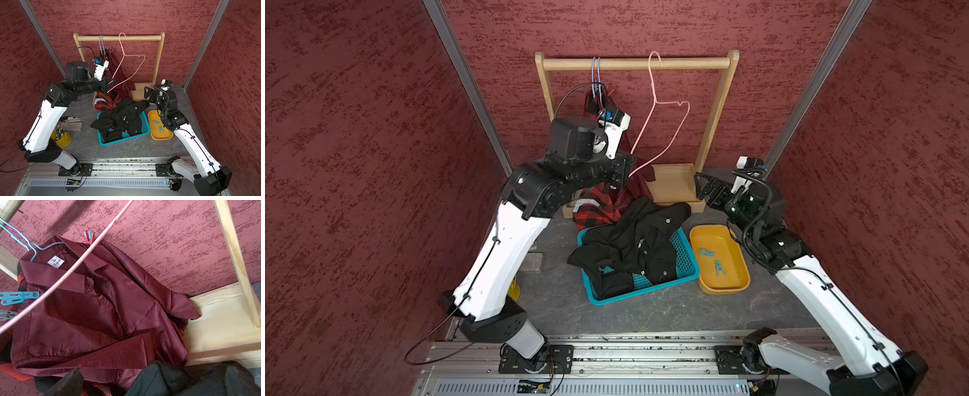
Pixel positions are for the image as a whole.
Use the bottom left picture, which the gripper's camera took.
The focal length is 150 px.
<question>Does the end effector have to travel left to line up with the maroon satin shirt located at (89, 309)?
[A] No
[B] Yes</question>
<answer>B</answer>
<question>What direction, left or right, puts the gripper in line with the teal clothespin located at (17, 298)?
[A] right
[B] left</question>
<answer>B</answer>
<question>How far forward, along the gripper's axis, is the maroon satin shirt located at (89, 309) from the tips of the jaws?
[A] 0.153 m
[B] 0.441 m
[C] 0.260 m</question>
<answer>C</answer>
<question>gripper pushed 0.1 m where it points... still short of the teal clothespin located at (17, 298)?
[A] No
[B] Yes</question>
<answer>B</answer>
